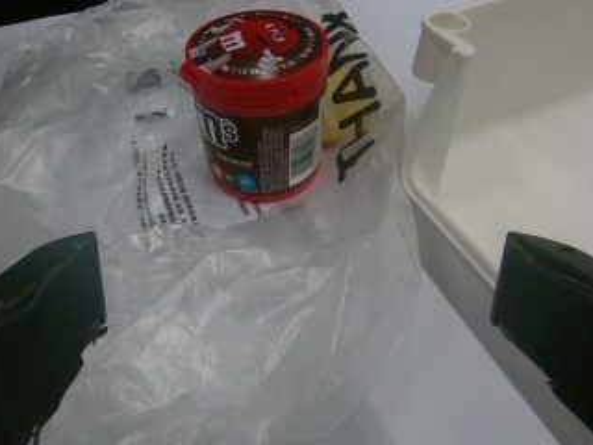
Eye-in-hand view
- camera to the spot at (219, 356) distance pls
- The depth of the spot at (219, 356) is 137 mm.
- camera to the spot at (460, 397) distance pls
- The depth of the spot at (460, 397) is 158 mm.
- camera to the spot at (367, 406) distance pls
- The depth of the spot at (367, 406) is 155 mm.
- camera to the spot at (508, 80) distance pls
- The depth of the spot at (508, 80) is 226 mm.
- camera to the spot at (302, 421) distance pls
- The depth of the spot at (302, 421) is 125 mm.
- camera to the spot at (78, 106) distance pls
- The depth of the spot at (78, 106) is 203 mm.
